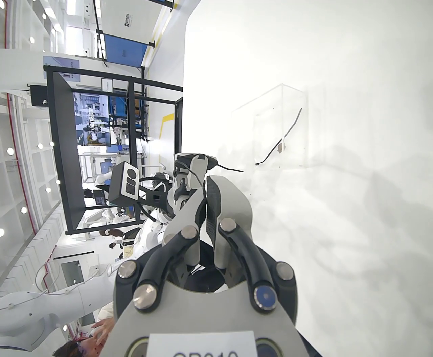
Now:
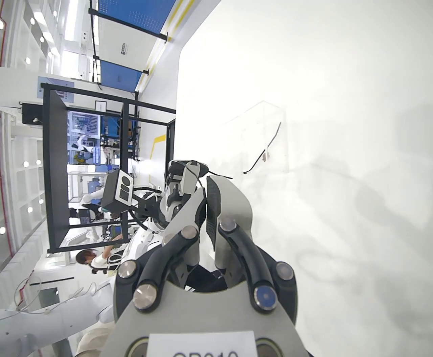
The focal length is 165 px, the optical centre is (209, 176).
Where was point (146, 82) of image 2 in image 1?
[152, 55]
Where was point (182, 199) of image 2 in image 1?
[190, 194]
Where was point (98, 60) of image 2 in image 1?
[101, 34]
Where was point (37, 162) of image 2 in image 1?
[51, 144]
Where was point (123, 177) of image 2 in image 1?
[128, 170]
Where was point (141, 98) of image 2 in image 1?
[147, 74]
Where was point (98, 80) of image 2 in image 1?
[104, 56]
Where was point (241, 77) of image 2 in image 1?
[255, 52]
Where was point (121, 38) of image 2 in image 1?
[125, 8]
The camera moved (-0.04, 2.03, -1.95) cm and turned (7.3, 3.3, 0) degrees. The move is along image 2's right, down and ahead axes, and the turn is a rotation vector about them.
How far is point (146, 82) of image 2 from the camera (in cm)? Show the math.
Same point in image 1: (152, 55)
Lens distortion: too large to triangulate
Estimated depth ≈ 382.0 cm
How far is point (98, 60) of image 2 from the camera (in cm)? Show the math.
Same point in image 1: (101, 34)
Lens distortion: too large to triangulate
Estimated depth ≈ 323.0 cm
